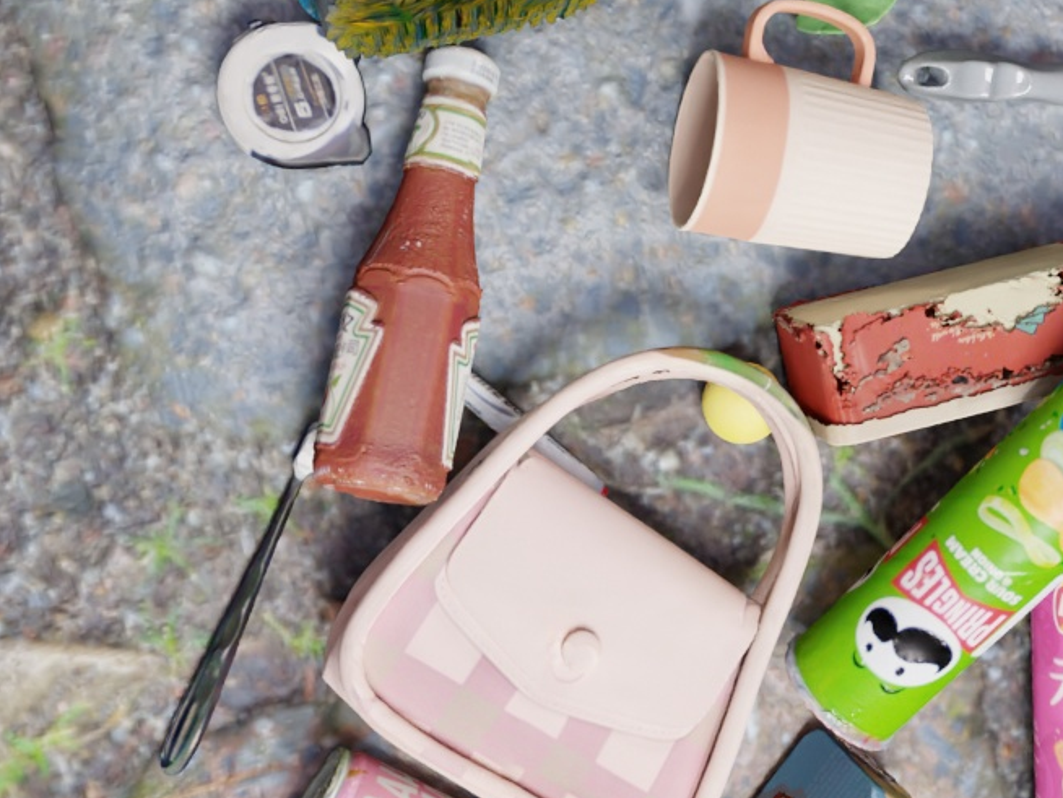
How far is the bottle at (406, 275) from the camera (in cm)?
66.8
